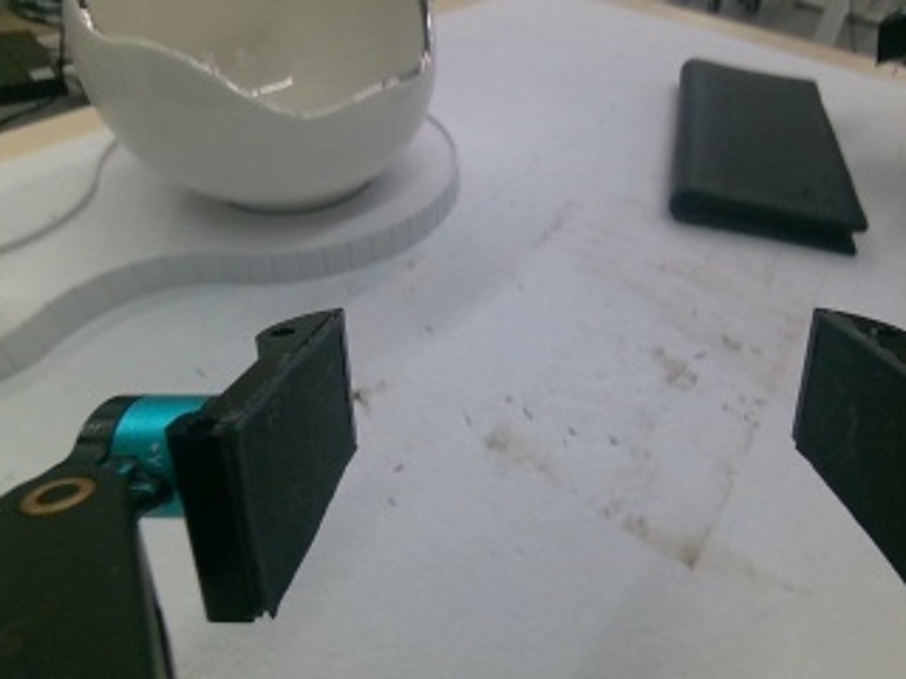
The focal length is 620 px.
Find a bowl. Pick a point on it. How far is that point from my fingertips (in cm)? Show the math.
Where the fingertips would meet: at (573, 380), depth ≈ 11.4 cm
Bowl: at (253, 106), depth ≈ 20.6 cm
Forward = object depth - fingertip depth = 20.6 - 11.4 = 9.2 cm
Right of the fingertips ≈ -10.0 cm
Down from the fingertips ≈ -8.6 cm
Distance = √(forward² + right² + down²) = √(9.2² + (-10.0)² + (-8.6)²) = 16.1 cm
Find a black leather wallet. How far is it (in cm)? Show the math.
Position in the image: (760, 179)
Opposite edges: (677, 138), (846, 170)
Size in pixels = √((846 - 677)² + (170 - 138)²) = 172 px
Actual size ≈ 9.2 cm
Distance = focal length × actual size / size in pixels = 620 × 9.2 / 172 = 33.2 cm
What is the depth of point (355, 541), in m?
0.174
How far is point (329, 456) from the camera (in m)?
0.098
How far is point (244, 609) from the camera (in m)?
0.075
